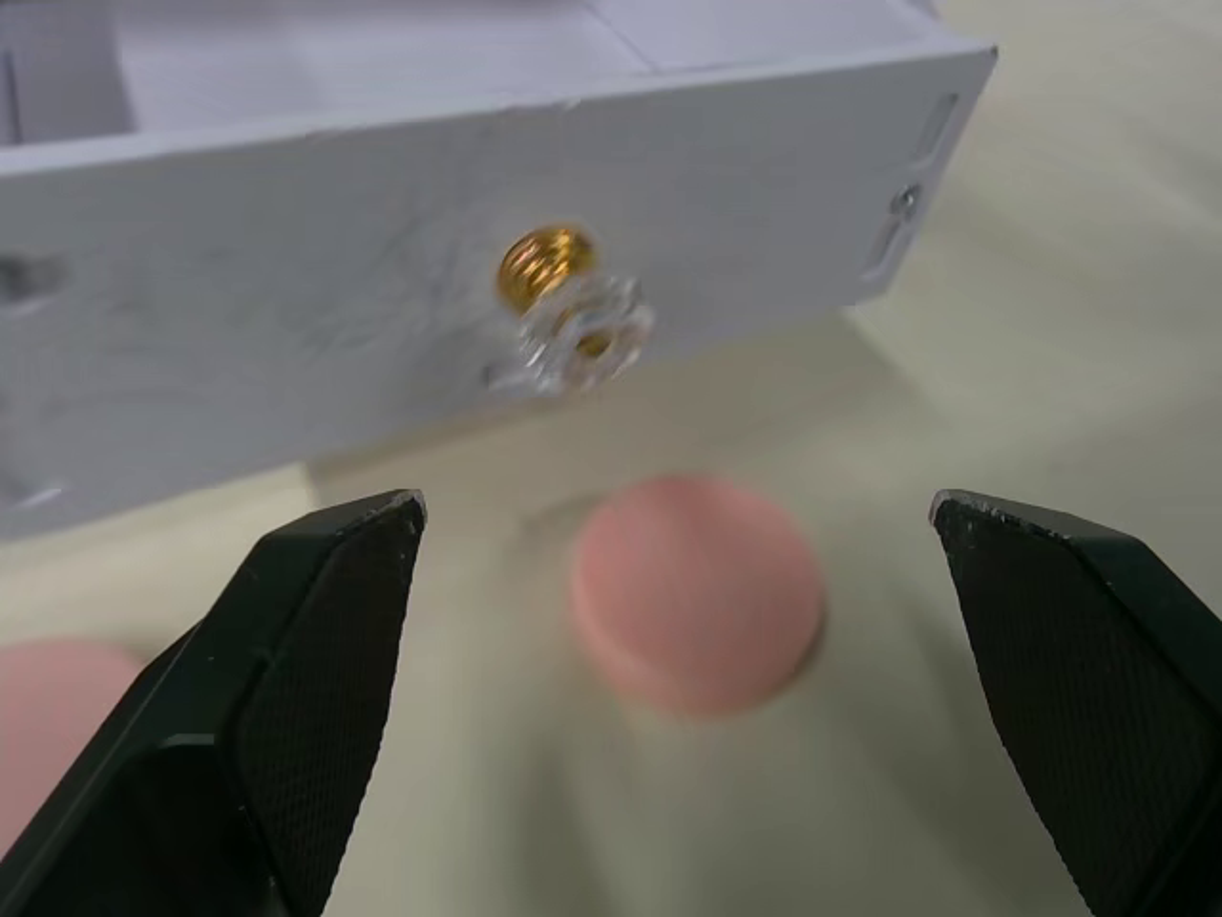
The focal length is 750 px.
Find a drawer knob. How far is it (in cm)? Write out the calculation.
Location: (583, 316)
Edge pixels: (570, 391), (579, 229)
Size in pixels = sqrt((579 - 570)^2 + (391 - 229)^2) = 162 px
Real size ≈ 2.5 cm
Distance from the camera = focal length * real size / size in pixels = 750 * 2.5 / 162 = 11.6 cm
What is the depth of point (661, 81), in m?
0.101
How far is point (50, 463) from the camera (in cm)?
10.0
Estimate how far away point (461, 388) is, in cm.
12.4
